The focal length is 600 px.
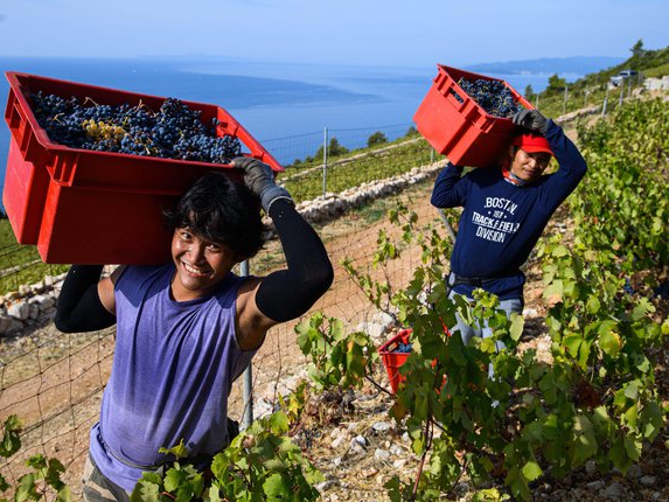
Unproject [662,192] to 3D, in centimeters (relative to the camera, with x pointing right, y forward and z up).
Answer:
(255, 471, 46)

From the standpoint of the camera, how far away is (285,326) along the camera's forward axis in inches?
250

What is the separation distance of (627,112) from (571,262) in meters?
9.81

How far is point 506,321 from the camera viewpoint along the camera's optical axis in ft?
7.73

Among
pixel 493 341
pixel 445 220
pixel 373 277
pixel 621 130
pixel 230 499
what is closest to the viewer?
pixel 230 499

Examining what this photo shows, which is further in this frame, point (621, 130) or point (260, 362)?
point (621, 130)

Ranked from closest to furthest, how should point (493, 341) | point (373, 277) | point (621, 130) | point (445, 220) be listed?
point (493, 341) → point (445, 220) → point (373, 277) → point (621, 130)

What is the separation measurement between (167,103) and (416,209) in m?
9.26

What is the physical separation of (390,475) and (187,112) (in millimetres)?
2096

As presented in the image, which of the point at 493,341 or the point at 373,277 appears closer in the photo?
the point at 493,341

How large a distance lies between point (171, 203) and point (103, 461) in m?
0.86

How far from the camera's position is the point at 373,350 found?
235cm

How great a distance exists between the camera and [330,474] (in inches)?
126

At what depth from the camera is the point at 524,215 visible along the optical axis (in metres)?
3.30

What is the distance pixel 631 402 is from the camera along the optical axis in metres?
2.19

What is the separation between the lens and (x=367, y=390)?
4.14m

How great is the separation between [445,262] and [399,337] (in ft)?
7.41

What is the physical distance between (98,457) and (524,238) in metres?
2.36

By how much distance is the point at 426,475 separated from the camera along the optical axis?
7.72 feet

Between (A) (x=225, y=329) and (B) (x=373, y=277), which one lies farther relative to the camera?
(B) (x=373, y=277)

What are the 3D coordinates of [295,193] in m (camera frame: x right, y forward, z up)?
(-0.79, 12.46, 1.19)

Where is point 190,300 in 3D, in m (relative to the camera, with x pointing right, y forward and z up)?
(-0.44, 1.86, -0.15)

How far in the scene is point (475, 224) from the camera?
3.41 meters
